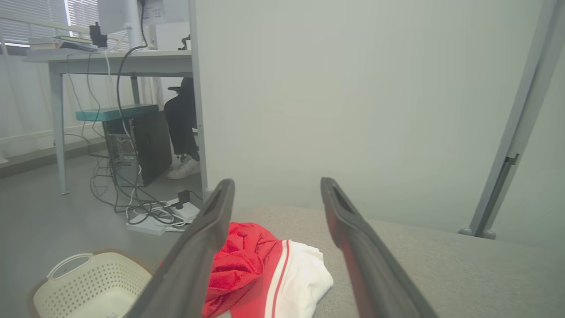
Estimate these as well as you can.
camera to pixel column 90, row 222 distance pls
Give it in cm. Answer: 107.7
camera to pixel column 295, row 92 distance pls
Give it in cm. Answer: 70.9
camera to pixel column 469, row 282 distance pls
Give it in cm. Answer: 31.6
